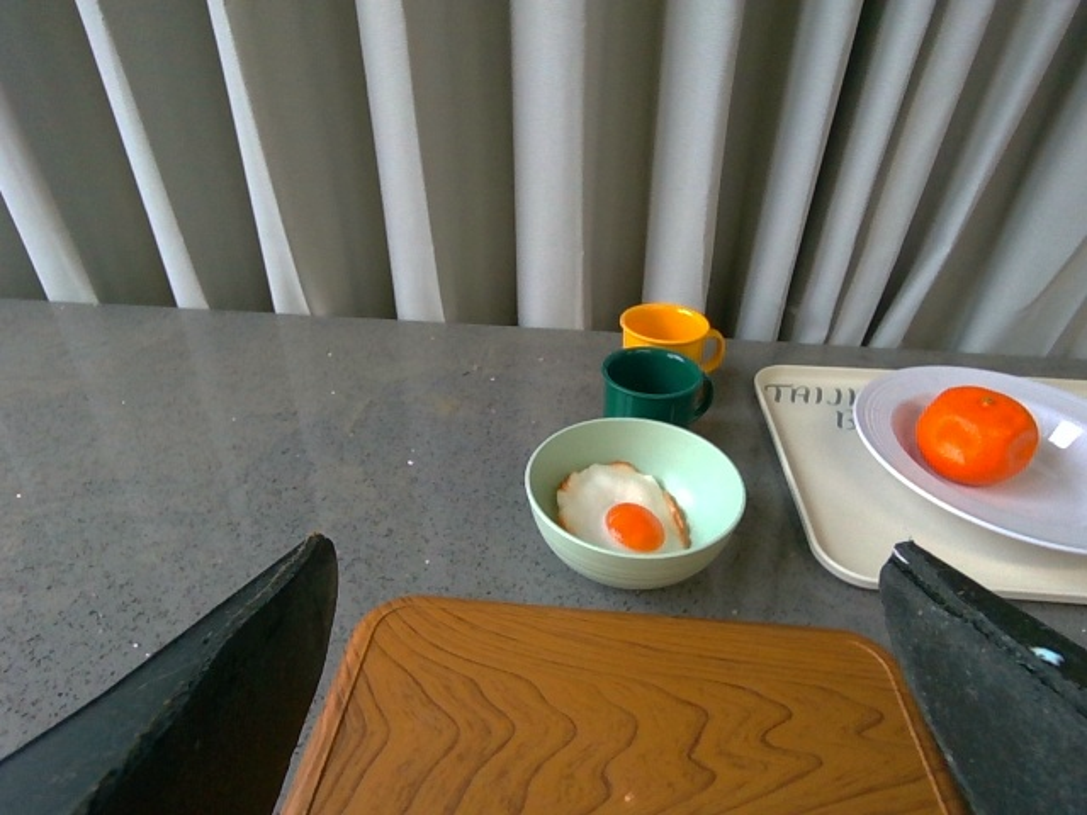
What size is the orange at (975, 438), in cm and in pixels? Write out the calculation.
Actual span ≈ 6.8 cm
Edges: (960, 483), (991, 391)
Span in pixels = √((991 - 960)² + (483 - 391)²) = 97 px
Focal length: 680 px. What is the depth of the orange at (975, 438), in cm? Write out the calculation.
Depth = focal length · actual span / span in pixels = 680 · 6.8 / 97 = 47.7 cm
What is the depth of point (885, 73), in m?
0.528
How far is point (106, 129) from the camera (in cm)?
65.7
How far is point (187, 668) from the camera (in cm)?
7.0
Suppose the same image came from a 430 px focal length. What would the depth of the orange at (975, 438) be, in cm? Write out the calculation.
Depth = focal length · actual span / span in pixels = 430 · 6.8 / 97 = 30.1 cm
